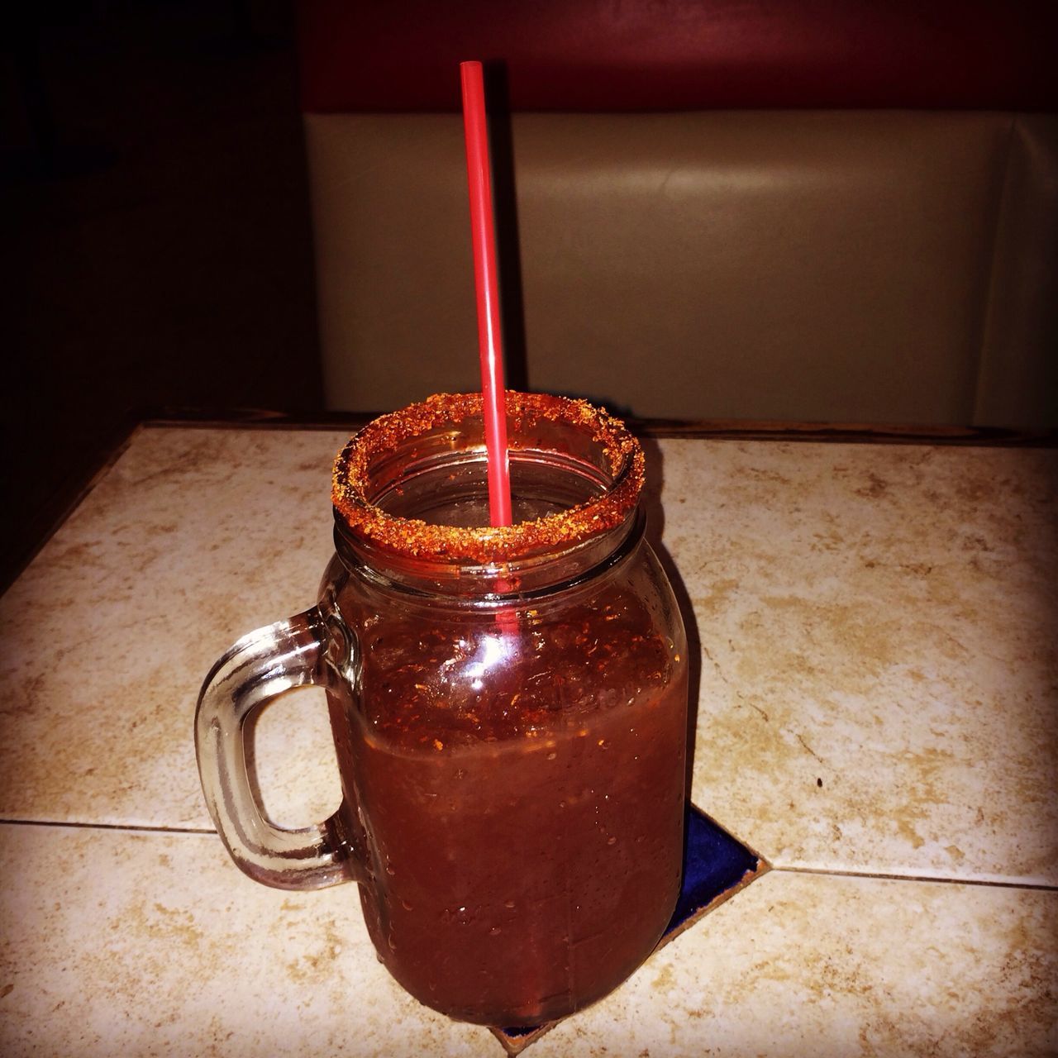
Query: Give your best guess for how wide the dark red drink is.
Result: 76 mm
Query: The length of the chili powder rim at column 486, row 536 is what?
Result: 68 mm
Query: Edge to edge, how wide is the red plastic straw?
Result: 5 mm
